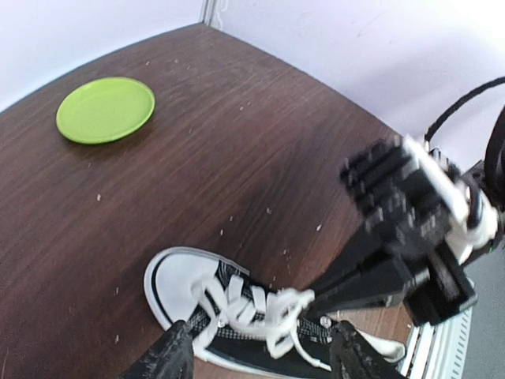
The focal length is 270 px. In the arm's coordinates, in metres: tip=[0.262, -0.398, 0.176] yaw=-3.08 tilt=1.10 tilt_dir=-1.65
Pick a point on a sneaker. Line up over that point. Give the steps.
Sneaker: at (230, 321)
Going straight down, the gripper lands at: (220, 355)
Offset right in the picture ≈ 0.006 m
Offset up in the picture ≈ 0.028 m
Picture right, in the arm's axes = (cos(yaw), sin(yaw)) = (cos(-3.08), sin(-3.08)) = (-0.998, -0.062)
Picture up, in the arm's axes = (-sin(yaw), cos(yaw)) = (0.062, -0.998)
Move = offset right * picture right + offset up * picture up = 0.006 * (-0.998, -0.062) + 0.028 * (0.062, -0.998) = (-0.004, -0.028) m
New position = tip + move = (0.262, -0.398) + (-0.004, -0.028) = (0.258, -0.426) m
Length of the move = sqrt((-0.004)^2 + (-0.028)^2) = 0.028 m
Lined up before the move (within 0.02 m)? 0.028 >= 0.02, so no
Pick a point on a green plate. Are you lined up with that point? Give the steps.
Green plate: at (106, 110)
Going straight down, the gripper lands at: (220, 355)
Offset right in the picture ≈ -0.204 m
Offset up in the picture ≈ 0.295 m
Picture right, in the arm's axes = (cos(yaw), sin(yaw)) = (cos(-3.08), sin(-3.08)) = (-0.998, -0.062)
Picture up, in the arm's axes = (-sin(yaw), cos(yaw)) = (0.062, -0.998)
Move = offset right * picture right + offset up * picture up = -0.204 * (-0.998, -0.062) + 0.295 * (0.062, -0.998) = (0.222, -0.282) m
New position = tip + move = (0.262, -0.398) + (0.222, -0.282) = (0.484, -0.680) m
Length of the move = sqrt(0.222^2 + (-0.282)^2) = 0.359 m
Lined up (within 0.02 m)? 0.359 >= 0.02, so no
